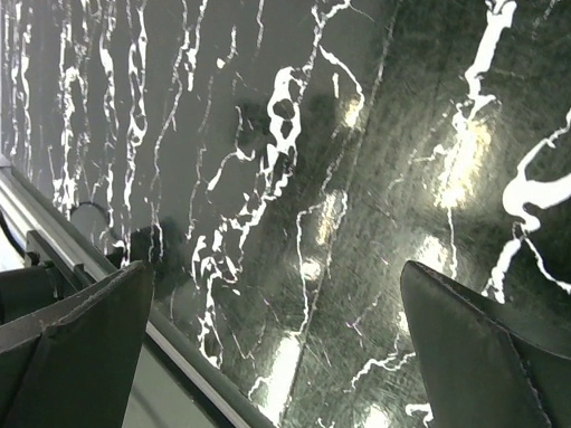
the point at (482, 5) range from camera: 16 cm
true distance the point at (548, 164) to the point at (482, 5): 6 cm
depth order the point at (259, 45) vs the point at (20, 403) - farther: the point at (259, 45)
depth reading for the point at (548, 164): 15 cm
